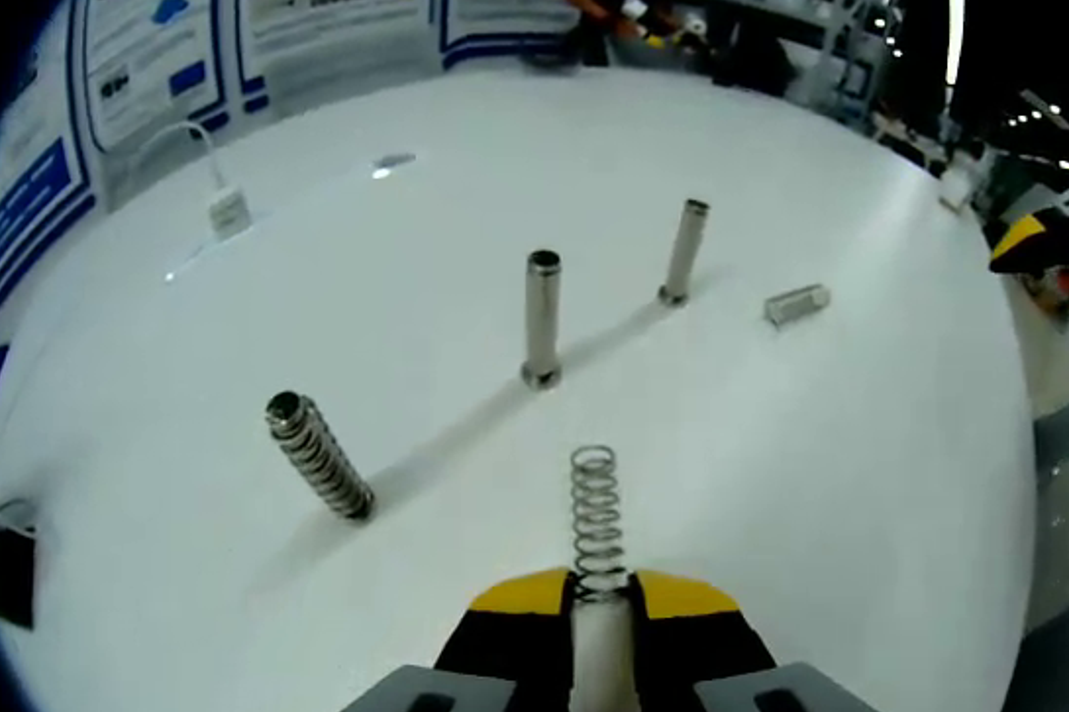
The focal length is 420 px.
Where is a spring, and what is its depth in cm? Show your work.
Location: (597, 514)
Endpoints: (571, 524), (618, 522)
Span in pixels = sqrt((618 - 571)^2 + (524 - 522)^2) = 47 px
Physical span ≈ 1.6 cm
Distance from the camera = focal length * physical span / span in pixels = 420 * 1.6 / 47 = 14.3 cm
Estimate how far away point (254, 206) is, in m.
0.28
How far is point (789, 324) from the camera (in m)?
0.22
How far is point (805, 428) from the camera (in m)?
0.17
